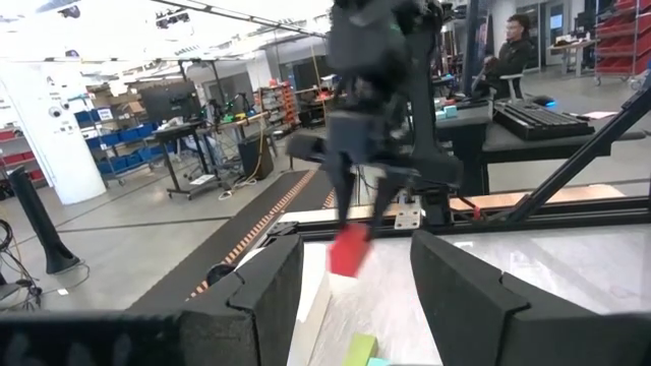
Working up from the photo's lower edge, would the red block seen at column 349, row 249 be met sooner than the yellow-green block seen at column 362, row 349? no
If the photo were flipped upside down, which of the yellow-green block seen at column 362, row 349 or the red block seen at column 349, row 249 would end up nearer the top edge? the yellow-green block
